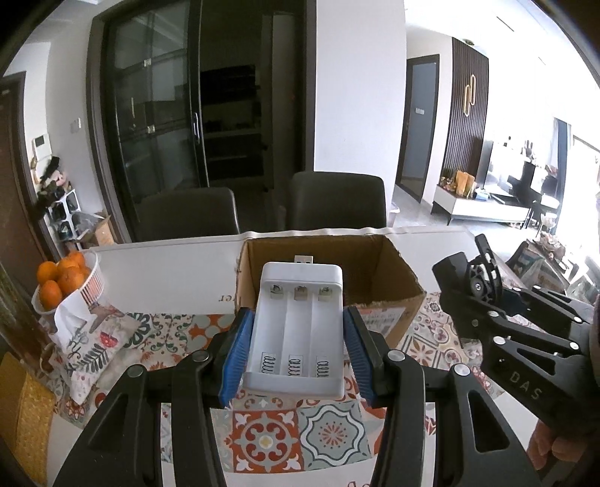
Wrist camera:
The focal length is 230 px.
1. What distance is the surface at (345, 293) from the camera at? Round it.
Approximately 44 centimeters
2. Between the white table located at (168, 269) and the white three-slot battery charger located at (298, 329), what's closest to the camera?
The white three-slot battery charger
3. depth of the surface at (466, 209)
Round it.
Approximately 212 centimeters
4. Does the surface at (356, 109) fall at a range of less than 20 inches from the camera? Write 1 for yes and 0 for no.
0
